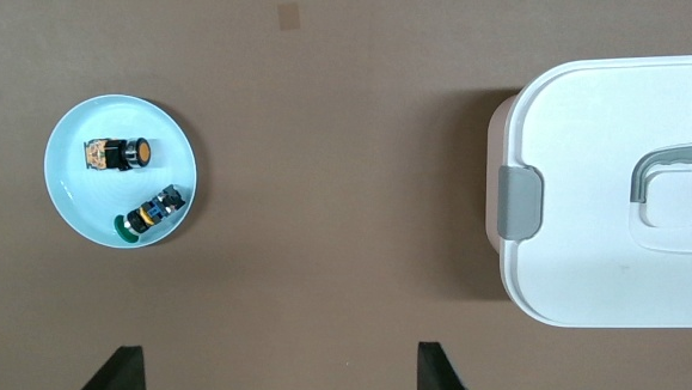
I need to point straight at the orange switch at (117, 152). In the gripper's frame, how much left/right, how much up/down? 215mm left, then 58mm up
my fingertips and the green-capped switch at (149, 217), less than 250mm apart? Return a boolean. false
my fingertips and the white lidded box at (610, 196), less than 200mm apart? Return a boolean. false
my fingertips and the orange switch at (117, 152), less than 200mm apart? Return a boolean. false
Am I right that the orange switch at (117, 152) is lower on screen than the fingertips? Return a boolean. false
